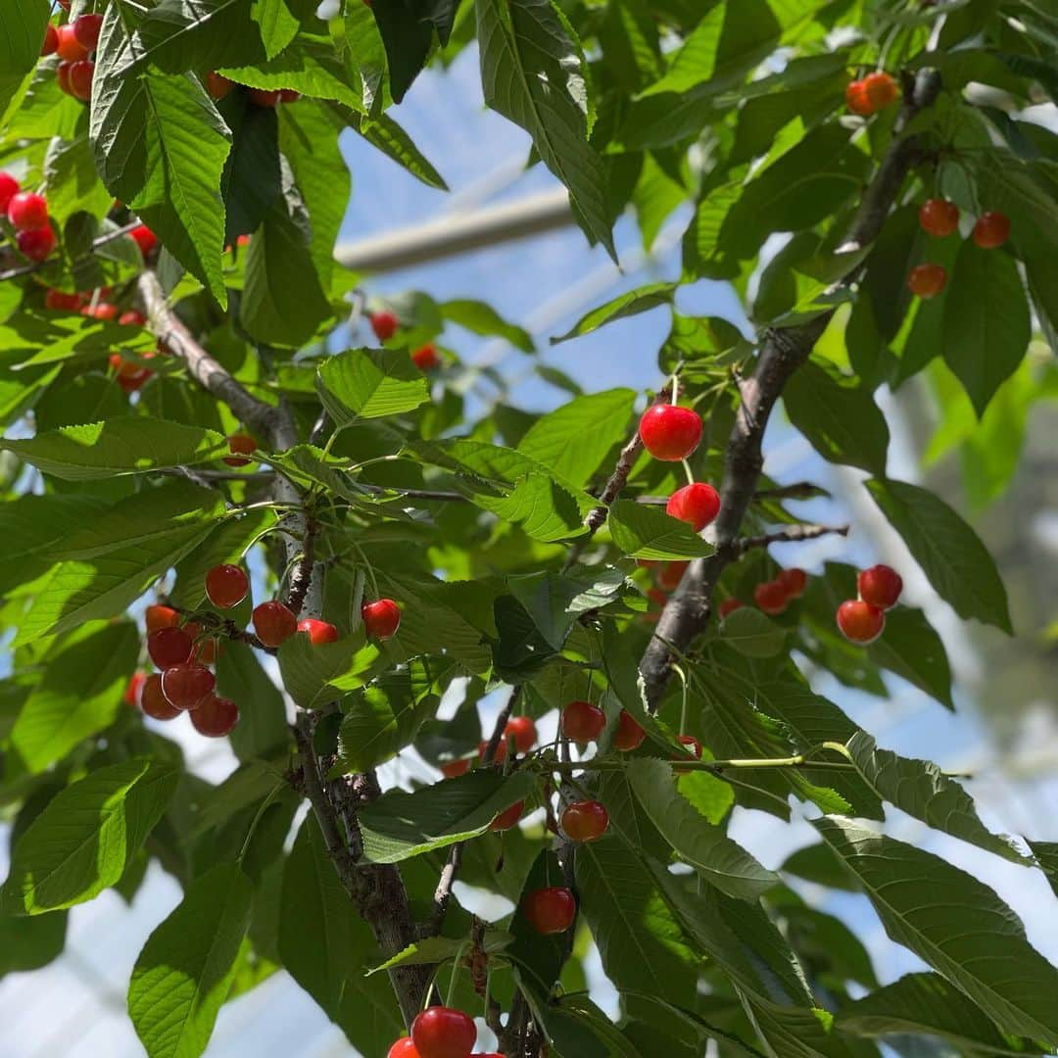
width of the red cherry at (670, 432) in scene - 2.2 centimetres
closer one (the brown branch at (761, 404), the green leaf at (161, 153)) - The green leaf
